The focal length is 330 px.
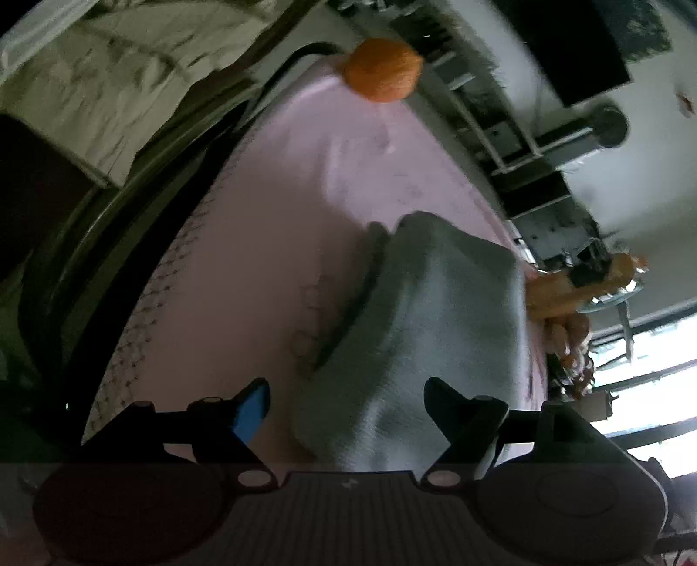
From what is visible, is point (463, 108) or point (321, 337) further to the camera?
point (463, 108)

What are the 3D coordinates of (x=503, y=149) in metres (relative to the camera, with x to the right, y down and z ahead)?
(1.124, -1.162, 1.990)

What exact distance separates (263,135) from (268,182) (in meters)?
0.050

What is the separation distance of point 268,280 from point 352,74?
315 millimetres

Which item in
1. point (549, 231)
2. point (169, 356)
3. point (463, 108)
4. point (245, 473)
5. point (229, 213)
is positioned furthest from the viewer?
point (549, 231)

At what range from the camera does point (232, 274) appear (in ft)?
0.609

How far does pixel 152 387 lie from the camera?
0.134m

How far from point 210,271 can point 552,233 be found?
8.653ft

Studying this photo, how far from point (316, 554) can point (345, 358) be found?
139 millimetres

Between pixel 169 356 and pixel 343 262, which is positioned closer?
pixel 169 356

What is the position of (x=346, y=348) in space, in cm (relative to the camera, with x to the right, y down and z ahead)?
(-0.3, 2.4, 18.0)

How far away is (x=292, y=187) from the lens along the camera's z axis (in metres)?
0.240

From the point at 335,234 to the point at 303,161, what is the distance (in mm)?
72

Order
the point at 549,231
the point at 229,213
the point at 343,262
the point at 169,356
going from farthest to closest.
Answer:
1. the point at 549,231
2. the point at 343,262
3. the point at 229,213
4. the point at 169,356

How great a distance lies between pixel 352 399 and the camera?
6.57 inches

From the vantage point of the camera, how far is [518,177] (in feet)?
6.907

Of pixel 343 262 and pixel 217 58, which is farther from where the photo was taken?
pixel 343 262

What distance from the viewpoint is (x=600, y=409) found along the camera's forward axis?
62.0 cm

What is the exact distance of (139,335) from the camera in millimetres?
137

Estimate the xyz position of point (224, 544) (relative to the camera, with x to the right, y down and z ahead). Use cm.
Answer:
(-2.1, 3.9, 3.9)

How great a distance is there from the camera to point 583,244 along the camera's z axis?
2085mm

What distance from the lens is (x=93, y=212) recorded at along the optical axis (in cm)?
11.4

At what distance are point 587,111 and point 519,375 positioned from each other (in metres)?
2.588
